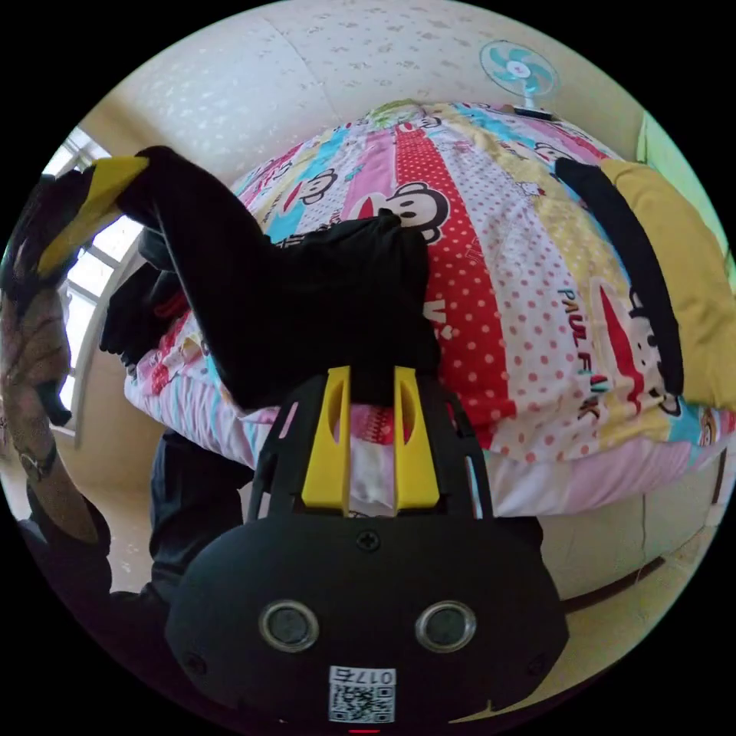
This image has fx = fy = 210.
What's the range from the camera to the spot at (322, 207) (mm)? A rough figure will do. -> It's 368 mm away.
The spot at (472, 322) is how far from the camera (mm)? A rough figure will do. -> It's about 180 mm away.
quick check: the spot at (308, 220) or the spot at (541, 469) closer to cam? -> Looks like the spot at (541, 469).
